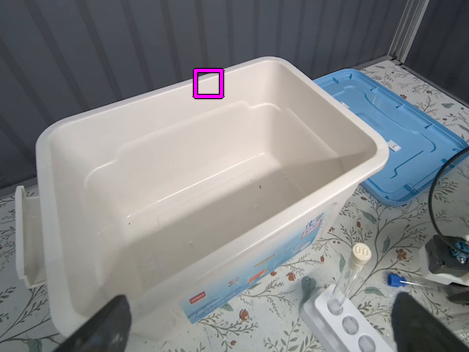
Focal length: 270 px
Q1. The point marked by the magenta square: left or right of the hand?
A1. Left

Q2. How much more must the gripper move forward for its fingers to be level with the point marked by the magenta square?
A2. 31.3 centimeters

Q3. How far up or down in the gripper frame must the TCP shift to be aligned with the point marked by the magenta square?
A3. Up 0.6 centimeters

